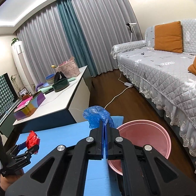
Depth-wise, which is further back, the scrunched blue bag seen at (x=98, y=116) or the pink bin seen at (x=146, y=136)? the pink bin
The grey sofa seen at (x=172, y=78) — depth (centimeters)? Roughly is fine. 33 cm
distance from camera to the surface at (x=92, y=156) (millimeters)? 68 mm
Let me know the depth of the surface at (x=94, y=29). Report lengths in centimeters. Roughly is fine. 169 cm
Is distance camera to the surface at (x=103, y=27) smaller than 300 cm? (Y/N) Y
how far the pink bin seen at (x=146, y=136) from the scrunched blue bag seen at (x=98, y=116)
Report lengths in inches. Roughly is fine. 14 in
